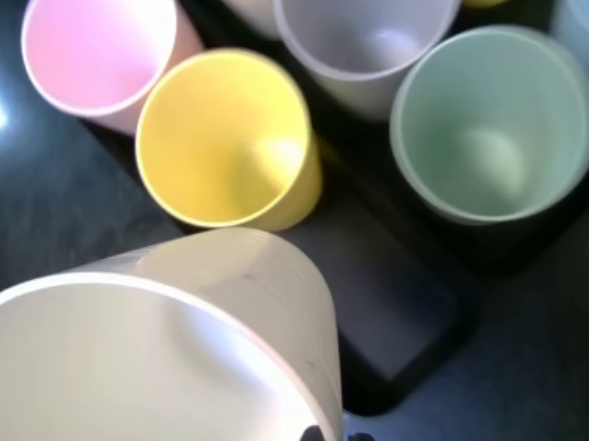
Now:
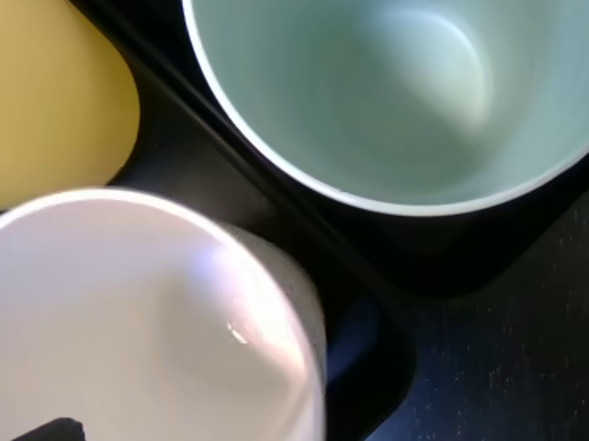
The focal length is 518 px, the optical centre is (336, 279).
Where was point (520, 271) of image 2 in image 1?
[541, 277]
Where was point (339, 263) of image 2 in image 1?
[432, 269]
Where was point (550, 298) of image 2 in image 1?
[559, 293]
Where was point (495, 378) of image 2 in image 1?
[526, 342]
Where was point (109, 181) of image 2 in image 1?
[302, 218]
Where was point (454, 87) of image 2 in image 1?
[501, 171]
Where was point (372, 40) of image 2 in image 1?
[456, 146]
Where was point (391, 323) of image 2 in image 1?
[462, 305]
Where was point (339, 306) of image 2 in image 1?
[431, 294]
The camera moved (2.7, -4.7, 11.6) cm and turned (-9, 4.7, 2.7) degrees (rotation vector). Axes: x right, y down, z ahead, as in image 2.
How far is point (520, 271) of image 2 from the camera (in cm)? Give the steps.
Match in image 1: (541, 277)
Lens distortion: small
Corrected for the turn = (541, 277) rotated by (9, -4.7, -2.7) degrees = (494, 188)
Disparity in y = 188 - 271 = -83 px
Pixels from centre = 188 - 279 = -91 px
Depth = (focal length × move down - pixels from centre × move ahead) / disparity = (518 × (-4.7) - (-91) × 11.6) / (-83) = (-2434.6 - (-1055.6)) / (-83) = -1379 / (-83) = 16.6 cm
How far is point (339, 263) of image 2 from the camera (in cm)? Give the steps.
Match in image 1: (432, 269)
Lens distortion: small
Corrected for the turn = (432, 269) rotated by (9, -4.7, -2.7) degrees = (387, 184)
Disparity in y = 184 - 263 = -79 px
Pixels from centre = 184 - 279 = -95 px
Depth = (focal length × move down - pixels from centre × move ahead) / disparity = (518 × (-4.7) - (-95) × 11.6) / (-79) = (-2434.6 - (-1102)) / (-79) = -1332.6 / (-79) = 16.9 cm
